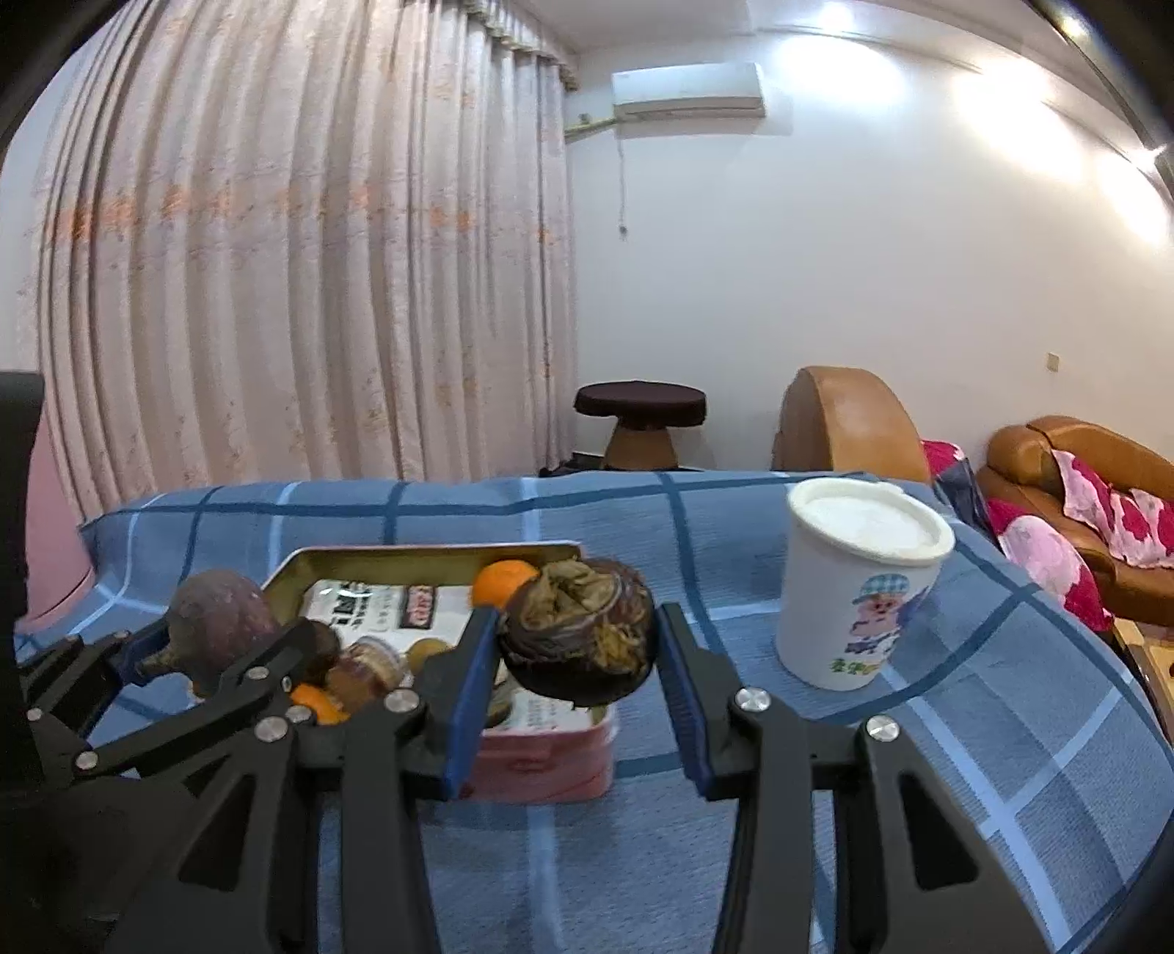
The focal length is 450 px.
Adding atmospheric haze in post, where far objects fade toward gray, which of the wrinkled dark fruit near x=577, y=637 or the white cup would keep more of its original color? the wrinkled dark fruit
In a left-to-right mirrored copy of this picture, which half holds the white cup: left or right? left
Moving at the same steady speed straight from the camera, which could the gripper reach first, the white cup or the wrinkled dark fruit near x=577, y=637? the wrinkled dark fruit
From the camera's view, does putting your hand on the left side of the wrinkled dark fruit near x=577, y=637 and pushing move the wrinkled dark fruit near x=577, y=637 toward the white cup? yes
